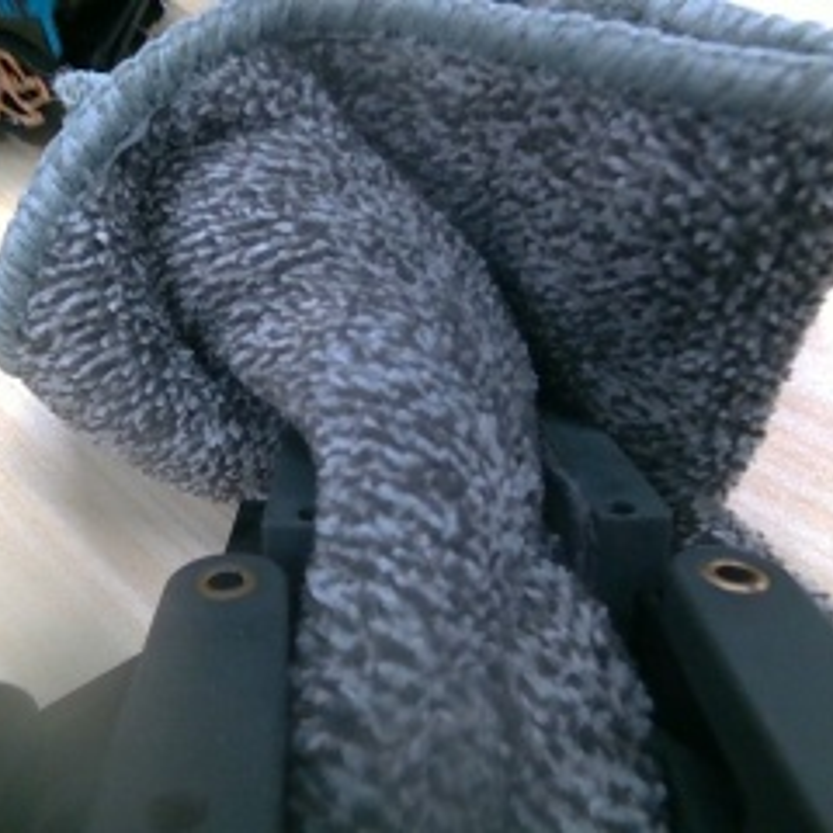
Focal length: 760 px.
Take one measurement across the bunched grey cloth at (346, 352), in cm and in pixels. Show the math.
Physical span ≈ 8.7 cm
Opposite edges: (6, 236), (731, 485)
Apparent span = √((731 - 6)² + (485 - 236)²) = 767 px
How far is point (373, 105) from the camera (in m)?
0.084
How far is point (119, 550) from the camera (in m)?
0.114
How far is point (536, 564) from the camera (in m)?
0.072
